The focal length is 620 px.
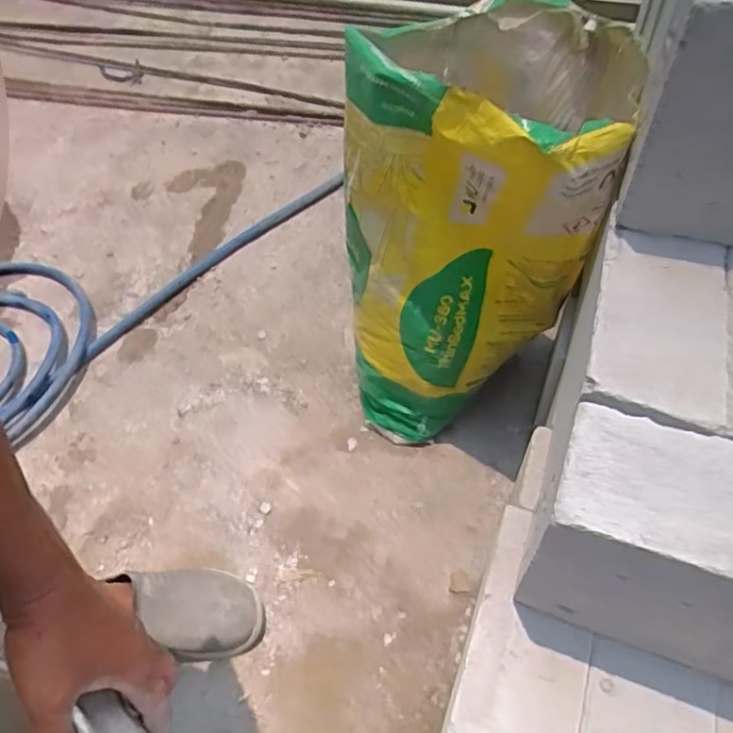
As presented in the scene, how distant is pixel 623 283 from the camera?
0.545m

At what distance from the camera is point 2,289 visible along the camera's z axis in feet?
3.758

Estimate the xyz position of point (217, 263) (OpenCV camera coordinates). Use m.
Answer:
(-0.285, -0.197, 1.177)

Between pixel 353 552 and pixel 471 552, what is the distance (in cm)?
15.4

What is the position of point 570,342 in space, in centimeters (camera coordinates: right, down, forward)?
(24.4, -2.9, 74.9)

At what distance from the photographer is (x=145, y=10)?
1.849 metres

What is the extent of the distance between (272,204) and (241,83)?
0.512m

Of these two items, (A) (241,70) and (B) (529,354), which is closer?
(B) (529,354)

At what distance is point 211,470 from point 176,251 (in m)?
0.491

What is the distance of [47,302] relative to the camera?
3.703 ft

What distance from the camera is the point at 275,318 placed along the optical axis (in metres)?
1.085

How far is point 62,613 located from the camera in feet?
1.249

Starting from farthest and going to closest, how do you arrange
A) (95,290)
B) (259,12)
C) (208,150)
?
(259,12) → (208,150) → (95,290)

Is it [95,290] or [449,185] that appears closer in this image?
[449,185]

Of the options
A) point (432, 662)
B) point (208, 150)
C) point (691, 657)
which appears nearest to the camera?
point (691, 657)

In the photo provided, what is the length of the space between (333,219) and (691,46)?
830 millimetres

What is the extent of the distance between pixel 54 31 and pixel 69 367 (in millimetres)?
1434

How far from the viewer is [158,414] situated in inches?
37.85

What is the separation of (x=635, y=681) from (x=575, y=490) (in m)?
0.232

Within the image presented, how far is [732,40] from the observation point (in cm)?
43.5

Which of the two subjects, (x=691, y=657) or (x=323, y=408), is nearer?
(x=691, y=657)

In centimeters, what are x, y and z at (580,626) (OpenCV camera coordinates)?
(18.7, 22.8, 55.5)

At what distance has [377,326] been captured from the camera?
0.808 metres
